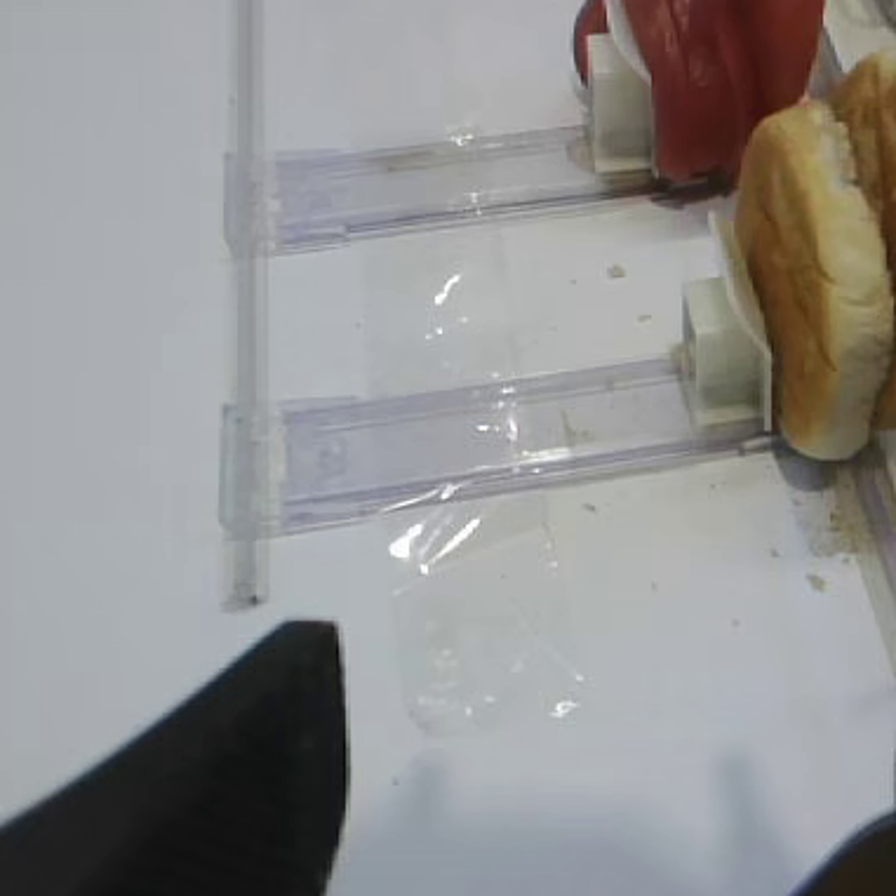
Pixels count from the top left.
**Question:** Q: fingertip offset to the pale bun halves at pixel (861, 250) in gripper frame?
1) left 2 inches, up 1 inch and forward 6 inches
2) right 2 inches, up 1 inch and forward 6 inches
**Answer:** 2

